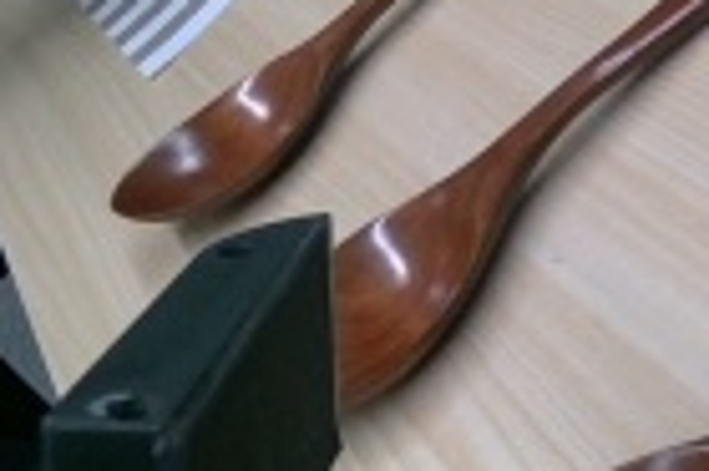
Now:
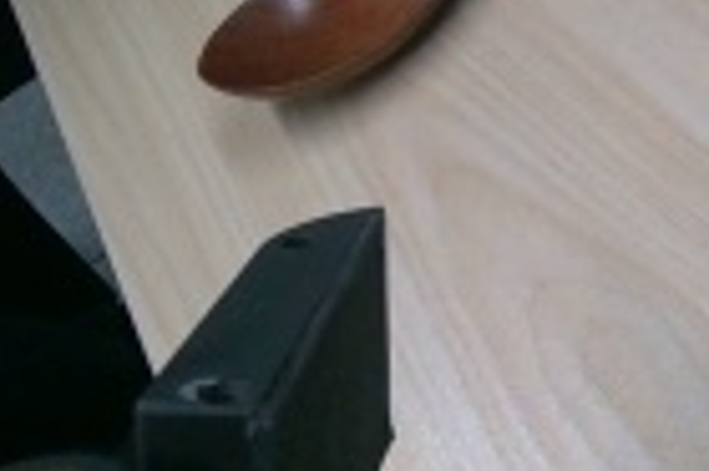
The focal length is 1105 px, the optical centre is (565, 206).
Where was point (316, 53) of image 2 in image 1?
[204, 184]
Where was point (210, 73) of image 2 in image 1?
[121, 206]
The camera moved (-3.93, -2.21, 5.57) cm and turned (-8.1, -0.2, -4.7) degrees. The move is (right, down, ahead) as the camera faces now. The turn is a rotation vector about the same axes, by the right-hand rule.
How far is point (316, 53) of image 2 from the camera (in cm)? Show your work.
Same point in image 1: (204, 184)
Lens distortion: small
With the camera's turn undone = (204, 184) rotated by (8.1, 0.2, 4.7) degrees = (212, -3)
Shift in x = 212 - 316 = -104 px
Pixels from centre = 212 - 565 = -353 px
Depth = (focal length × move right - pixels from centre × move ahead) / shift = (1105 × (-3.93) - (-353) × 5.57) / (-104) = (-4342.65 - (-1966.21)) / (-104) = -2376.44 / (-104) = 22.9 cm
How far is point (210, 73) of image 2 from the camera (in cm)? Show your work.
Same point in image 1: (121, 206)
Lens distortion: small
With the camera's turn undone = (121, 206) rotated by (8.1, 0.2, 4.7) degrees = (128, 12)
Shift in x = 128 - 210 = -82 px
Pixels from centre = 128 - 565 = -437 px
Depth = (focal length × move right - pixels from centre × move ahead) / shift = (1105 × (-3.93) - (-437) × 5.57) / (-82) = (-4342.65 - (-2434.09)) / (-82) = -1908.56 / (-82) = 23.3 cm
